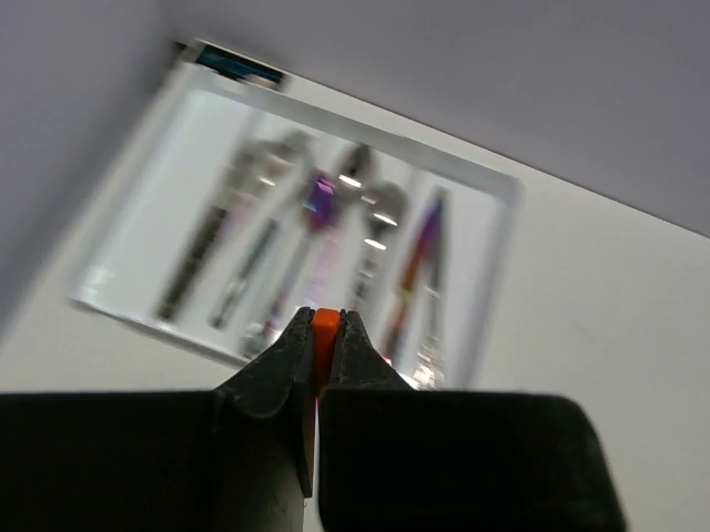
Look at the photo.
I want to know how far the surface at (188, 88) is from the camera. About 469 mm.
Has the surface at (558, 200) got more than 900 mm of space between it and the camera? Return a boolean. False
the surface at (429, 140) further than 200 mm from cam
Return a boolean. True
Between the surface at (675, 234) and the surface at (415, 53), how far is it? About 376 mm.
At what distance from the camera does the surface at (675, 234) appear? About 513 mm.
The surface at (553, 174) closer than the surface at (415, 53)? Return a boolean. False
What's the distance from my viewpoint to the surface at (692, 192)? About 461 mm.
